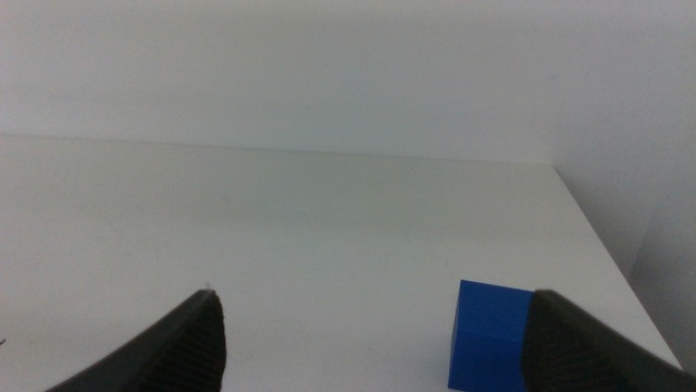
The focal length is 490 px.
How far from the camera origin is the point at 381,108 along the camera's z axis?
617mm

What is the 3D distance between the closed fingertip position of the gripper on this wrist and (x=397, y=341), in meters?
0.244

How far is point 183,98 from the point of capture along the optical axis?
0.636 metres

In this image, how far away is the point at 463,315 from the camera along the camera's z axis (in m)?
0.291

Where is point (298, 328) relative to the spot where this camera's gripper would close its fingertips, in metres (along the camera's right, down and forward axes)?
(-0.038, 0.063, 0.241)

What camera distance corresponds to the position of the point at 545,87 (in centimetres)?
58.6

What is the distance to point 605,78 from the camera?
22.64 inches

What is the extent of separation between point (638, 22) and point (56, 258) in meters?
0.636

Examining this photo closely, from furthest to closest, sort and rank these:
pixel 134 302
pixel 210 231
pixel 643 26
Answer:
pixel 643 26, pixel 210 231, pixel 134 302

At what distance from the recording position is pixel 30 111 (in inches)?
26.18

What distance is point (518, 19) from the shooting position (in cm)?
55.5

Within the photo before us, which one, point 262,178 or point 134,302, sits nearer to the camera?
point 134,302

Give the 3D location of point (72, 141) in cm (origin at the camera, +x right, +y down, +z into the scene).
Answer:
(-36.4, -7.8, 67.1)

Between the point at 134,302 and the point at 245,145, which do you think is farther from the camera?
the point at 245,145

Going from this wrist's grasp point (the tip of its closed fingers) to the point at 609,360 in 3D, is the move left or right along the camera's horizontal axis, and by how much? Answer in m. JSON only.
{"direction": "right", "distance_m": 0.038}

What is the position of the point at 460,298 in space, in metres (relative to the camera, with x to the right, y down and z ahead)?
(0.074, 0.062, 0.304)

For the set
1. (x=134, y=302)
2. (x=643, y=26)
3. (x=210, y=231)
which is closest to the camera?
(x=134, y=302)

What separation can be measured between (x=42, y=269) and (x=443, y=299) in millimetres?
332

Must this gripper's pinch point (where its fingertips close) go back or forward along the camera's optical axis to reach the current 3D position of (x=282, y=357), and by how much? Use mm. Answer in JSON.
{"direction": "forward", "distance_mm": 215}

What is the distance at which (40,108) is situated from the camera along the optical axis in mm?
662

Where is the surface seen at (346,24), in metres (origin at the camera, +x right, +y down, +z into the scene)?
(0.007, -0.202, 0.574)

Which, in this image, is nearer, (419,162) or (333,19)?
(333,19)

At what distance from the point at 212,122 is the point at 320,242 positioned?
27.7 cm

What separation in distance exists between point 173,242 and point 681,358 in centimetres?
57.6

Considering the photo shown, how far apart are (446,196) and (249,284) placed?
0.256 metres

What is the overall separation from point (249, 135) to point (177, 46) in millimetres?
138

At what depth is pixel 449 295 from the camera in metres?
0.397
